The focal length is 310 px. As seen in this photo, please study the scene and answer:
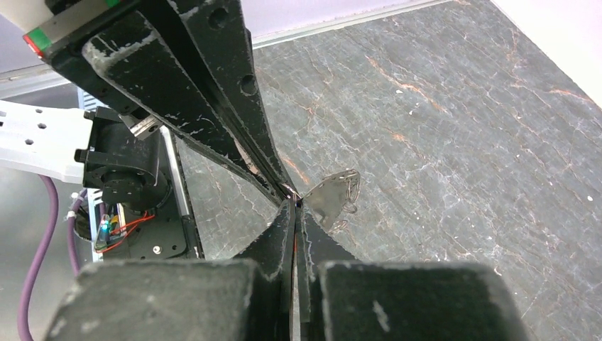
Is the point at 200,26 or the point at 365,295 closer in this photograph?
the point at 365,295

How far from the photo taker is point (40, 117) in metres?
0.282

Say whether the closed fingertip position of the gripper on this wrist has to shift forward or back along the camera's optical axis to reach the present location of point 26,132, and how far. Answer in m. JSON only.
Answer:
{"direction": "forward", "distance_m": 0.122}

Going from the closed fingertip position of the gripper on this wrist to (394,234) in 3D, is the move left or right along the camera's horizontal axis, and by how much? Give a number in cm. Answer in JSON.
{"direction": "right", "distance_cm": 13.1}

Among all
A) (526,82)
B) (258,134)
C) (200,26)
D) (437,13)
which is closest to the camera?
(200,26)

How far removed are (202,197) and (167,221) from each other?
0.056m

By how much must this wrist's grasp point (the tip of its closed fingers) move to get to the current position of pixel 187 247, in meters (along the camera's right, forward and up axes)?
(-0.143, 0.246, -0.081)

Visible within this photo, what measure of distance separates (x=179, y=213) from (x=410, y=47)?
505 mm

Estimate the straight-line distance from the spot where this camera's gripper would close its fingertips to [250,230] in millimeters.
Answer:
280

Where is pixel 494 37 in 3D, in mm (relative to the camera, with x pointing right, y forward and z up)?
(387, 604, 267)

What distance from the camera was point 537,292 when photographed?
15.32 inches

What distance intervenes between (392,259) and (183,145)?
1.134 feet

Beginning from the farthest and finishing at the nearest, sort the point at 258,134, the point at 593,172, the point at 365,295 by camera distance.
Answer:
the point at 593,172 > the point at 258,134 > the point at 365,295

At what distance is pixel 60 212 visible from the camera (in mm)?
416

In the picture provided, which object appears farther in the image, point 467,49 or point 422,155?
point 467,49

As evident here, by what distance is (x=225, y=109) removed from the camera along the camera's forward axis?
13.2 centimetres

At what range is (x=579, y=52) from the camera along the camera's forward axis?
560 millimetres

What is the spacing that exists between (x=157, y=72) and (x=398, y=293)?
0.099 metres

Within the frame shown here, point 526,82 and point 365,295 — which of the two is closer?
point 365,295

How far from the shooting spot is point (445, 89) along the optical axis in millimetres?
538

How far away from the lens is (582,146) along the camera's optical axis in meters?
0.493

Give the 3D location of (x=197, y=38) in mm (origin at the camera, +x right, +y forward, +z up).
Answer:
(-33, 100, 44)

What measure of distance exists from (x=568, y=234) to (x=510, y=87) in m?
0.268

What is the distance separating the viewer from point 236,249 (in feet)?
1.323

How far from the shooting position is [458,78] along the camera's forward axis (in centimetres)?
55.2

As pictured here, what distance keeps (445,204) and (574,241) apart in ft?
0.586

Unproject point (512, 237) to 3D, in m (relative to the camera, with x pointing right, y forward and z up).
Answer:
(0.295, 0.421, -0.091)
